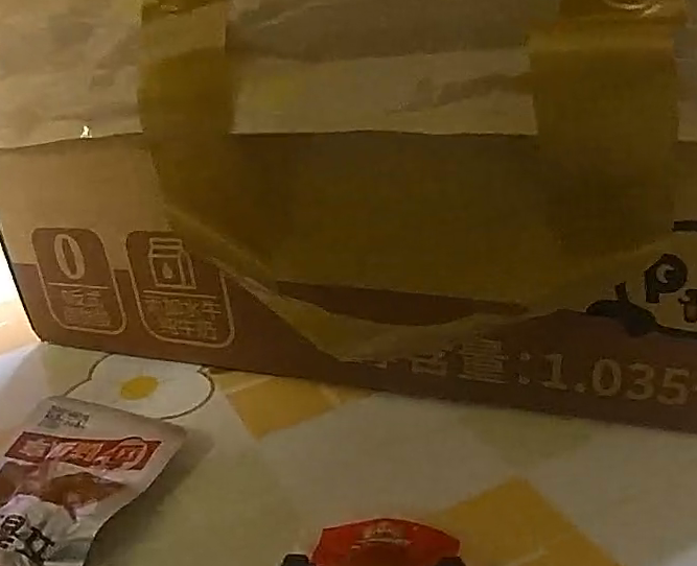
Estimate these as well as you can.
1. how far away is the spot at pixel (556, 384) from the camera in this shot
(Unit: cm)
20.9 centimeters.
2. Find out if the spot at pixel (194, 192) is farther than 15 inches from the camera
No.
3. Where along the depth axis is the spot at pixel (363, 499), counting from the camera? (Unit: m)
0.199 meters.
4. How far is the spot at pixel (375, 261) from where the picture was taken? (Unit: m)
0.209 meters.
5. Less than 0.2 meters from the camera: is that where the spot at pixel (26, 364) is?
No.
